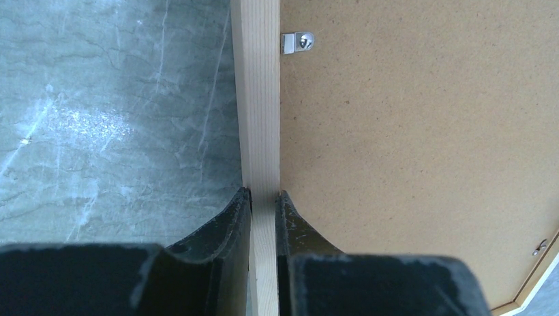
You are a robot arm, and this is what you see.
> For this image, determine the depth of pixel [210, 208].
6.3 inches
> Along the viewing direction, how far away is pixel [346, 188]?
6.8 inches
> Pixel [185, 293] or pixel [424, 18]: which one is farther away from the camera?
Pixel [424, 18]
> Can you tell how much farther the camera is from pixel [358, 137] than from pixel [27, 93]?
1.9 inches
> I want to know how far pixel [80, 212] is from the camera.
5.4 inches
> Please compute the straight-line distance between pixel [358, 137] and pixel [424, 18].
2.5 inches
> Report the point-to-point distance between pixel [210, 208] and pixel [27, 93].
3.6 inches
